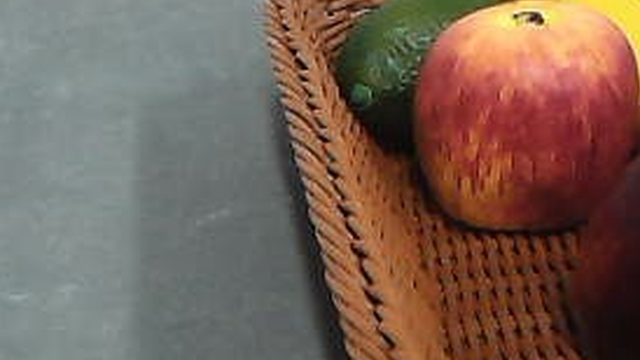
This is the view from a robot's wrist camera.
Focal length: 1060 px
Who's closer to the camera, the wicker basket or the green fruit?
=> Comparing how far the wicker basket and the green fruit are from the camera, the nearer is the wicker basket.
Please tell me the depth of the apple seen at <529, 85> as seen from the camera.
=> Looking through the camera, the apple seen at <529, 85> is about 31.4 cm away.
10 cm wide hole, the apple seen at <529, 85> pass or not
=> Yes
How much is the distance from the apple seen at <529, 85> to the green fruit seen at <381, 54>?
=> The distance of the apple seen at <529, 85> from the green fruit seen at <381, 54> is about 7.7 cm.
